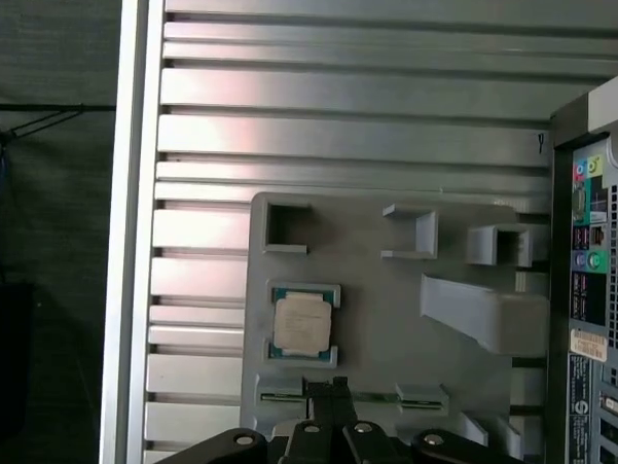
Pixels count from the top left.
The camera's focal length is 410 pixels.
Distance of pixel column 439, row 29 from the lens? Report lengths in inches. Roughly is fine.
14 in.
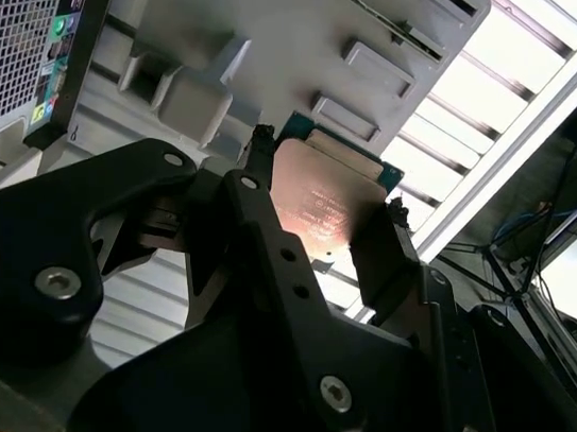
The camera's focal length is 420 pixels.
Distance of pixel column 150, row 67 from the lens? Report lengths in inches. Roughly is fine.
13 in.
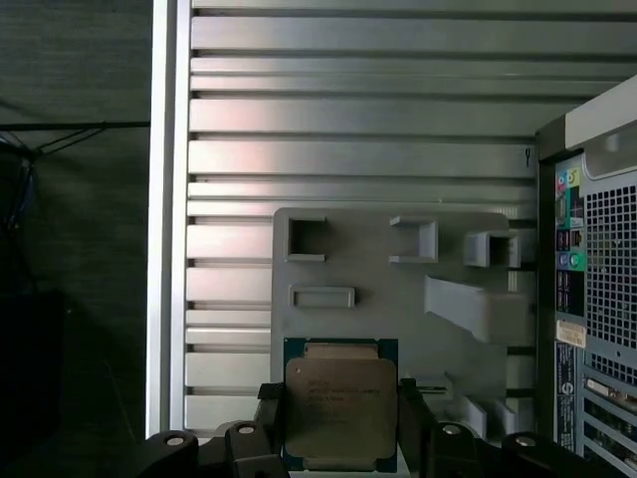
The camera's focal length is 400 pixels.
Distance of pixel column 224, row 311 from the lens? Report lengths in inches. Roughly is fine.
15 in.
